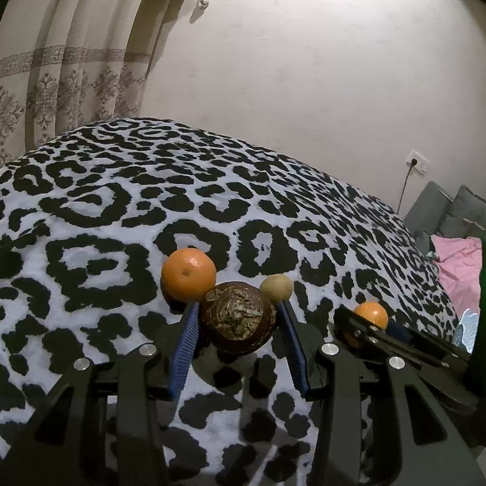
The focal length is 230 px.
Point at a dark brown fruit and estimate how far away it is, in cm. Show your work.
Position in the image: (237, 319)
Opposite edges: (209, 339), (262, 295)
Span in the image = √((262 − 209)² + (339 − 295)²) = 69 px
Actual span ≈ 3.5 cm
Distance = focal length × actual span ÷ span in the image = 230 × 3.5 ÷ 69 = 11.7 cm
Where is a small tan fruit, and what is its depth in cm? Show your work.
Position in the image: (277, 287)
Opposite edges: (267, 277), (288, 298)
Span in the image = √((288 − 267)² + (298 − 277)²) = 30 px
Actual span ≈ 2.5 cm
Distance = focal length × actual span ÷ span in the image = 230 × 2.5 ÷ 30 = 19.2 cm
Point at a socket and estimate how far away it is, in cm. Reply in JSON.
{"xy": [423, 166], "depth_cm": 99.1}
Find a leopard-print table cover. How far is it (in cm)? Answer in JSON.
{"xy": [53, 260], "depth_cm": 13.8}
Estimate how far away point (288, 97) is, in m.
0.91
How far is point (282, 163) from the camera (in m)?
0.42
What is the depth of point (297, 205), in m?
0.32
